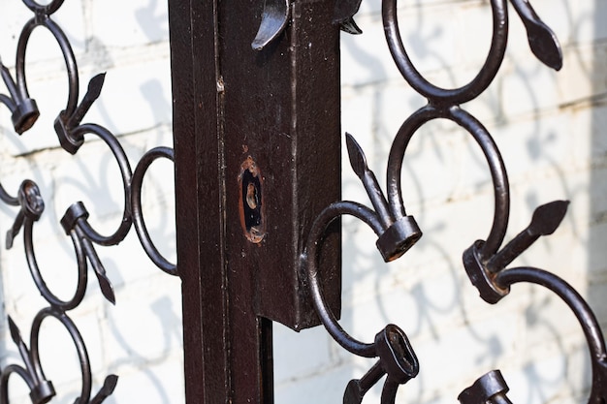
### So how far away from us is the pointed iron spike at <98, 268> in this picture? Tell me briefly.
The pointed iron spike at <98, 268> sits 1.149 metres from the camera.

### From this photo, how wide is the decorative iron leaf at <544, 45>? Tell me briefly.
The physical width of the decorative iron leaf at <544, 45> comes out to 0.015 metres.

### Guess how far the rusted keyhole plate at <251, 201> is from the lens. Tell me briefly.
Along the camera's viewing axis, the rusted keyhole plate at <251, 201> is 0.975 metres out.

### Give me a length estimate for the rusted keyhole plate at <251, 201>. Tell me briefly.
From one end to the other, the rusted keyhole plate at <251, 201> is roughly 0.056 metres.

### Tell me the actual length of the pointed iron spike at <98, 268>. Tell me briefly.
The span of the pointed iron spike at <98, 268> along its longest direction is 0.065 metres.

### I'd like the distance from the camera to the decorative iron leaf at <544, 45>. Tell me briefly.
From the viewpoint of this photo, the decorative iron leaf at <544, 45> is 0.815 metres away.

